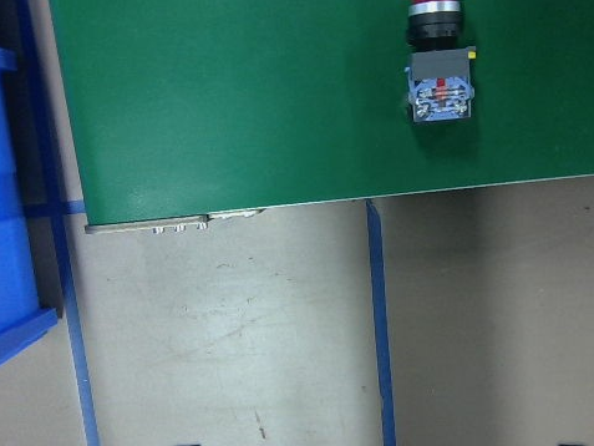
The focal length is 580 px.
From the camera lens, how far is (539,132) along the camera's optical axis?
1.151 ft

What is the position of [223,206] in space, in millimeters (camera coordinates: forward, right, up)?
(372, -46, 11)

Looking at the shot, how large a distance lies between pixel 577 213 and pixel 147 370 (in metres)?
0.35

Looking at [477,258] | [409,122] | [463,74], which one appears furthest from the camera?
[477,258]

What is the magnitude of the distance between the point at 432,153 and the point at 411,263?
10.9 cm

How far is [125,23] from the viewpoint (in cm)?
36.4

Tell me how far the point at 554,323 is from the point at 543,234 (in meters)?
0.07

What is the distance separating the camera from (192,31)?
36.2 centimetres

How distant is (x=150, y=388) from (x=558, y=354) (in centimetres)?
32.5

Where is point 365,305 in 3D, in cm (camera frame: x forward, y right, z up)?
(44.4, 5.3, -6.4)

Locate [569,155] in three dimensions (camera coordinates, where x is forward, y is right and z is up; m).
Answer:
(0.350, 0.169, 0.042)

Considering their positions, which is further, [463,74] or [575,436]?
[575,436]

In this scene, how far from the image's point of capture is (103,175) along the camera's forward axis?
37.8cm

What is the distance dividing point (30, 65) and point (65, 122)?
47mm

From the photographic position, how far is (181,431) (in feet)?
1.54

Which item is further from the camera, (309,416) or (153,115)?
(309,416)

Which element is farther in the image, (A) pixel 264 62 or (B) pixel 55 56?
(B) pixel 55 56

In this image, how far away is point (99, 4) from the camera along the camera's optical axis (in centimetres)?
36.3

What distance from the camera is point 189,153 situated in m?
0.37

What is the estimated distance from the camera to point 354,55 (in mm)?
357

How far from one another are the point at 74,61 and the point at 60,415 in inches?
11.02

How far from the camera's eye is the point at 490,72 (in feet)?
1.15

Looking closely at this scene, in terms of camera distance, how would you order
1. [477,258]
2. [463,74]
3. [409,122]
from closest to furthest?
1. [463,74]
2. [409,122]
3. [477,258]
